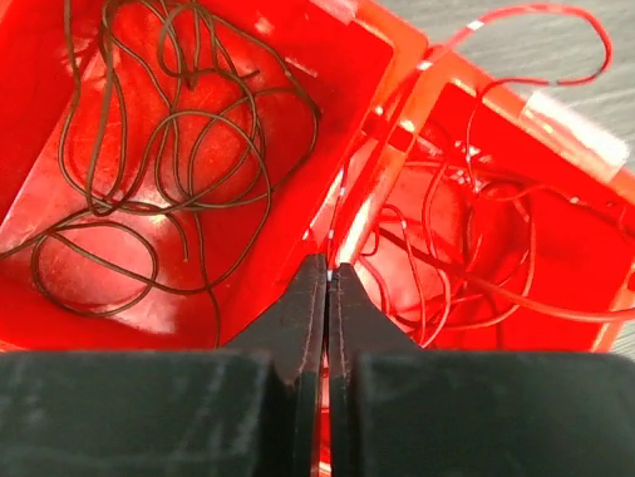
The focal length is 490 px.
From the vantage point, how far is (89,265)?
0.714ft

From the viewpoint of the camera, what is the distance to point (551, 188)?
0.20 metres

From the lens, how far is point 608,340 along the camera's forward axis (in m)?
0.19

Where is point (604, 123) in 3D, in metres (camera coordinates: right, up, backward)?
(0.160, 0.064, -0.262)

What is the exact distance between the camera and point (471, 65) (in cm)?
16.1

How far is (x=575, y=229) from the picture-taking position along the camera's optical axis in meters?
0.20

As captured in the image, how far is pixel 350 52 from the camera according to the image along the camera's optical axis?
0.552 feet

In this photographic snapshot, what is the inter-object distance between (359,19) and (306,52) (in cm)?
4.2

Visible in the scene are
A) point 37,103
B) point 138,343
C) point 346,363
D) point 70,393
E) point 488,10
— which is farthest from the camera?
point 488,10

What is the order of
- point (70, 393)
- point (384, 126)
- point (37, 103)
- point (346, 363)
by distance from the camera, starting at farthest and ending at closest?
point (37, 103) → point (384, 126) → point (346, 363) → point (70, 393)

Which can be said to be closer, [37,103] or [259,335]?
[259,335]

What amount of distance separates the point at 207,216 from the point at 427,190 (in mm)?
106

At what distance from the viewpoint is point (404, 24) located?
0.15 m

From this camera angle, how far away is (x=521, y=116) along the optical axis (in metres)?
0.17

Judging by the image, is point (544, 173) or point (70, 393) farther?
point (544, 173)

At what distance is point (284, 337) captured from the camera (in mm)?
88

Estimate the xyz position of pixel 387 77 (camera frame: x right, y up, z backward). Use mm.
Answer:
(23, 52, -156)

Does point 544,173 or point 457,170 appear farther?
point 457,170

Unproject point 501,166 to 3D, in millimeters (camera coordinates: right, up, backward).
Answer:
(80, 31, -209)

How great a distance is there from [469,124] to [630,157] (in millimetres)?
151

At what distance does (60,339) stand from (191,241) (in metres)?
0.06

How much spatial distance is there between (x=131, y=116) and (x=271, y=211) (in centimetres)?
7.3

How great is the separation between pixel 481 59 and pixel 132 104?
17.0 cm
